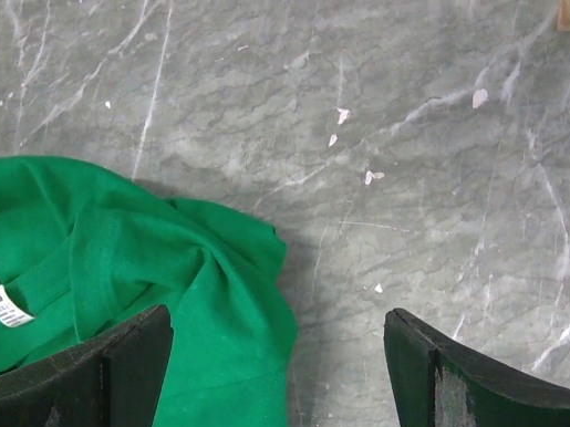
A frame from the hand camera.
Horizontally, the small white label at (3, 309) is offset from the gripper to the left.
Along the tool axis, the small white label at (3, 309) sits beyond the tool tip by 0.073m.
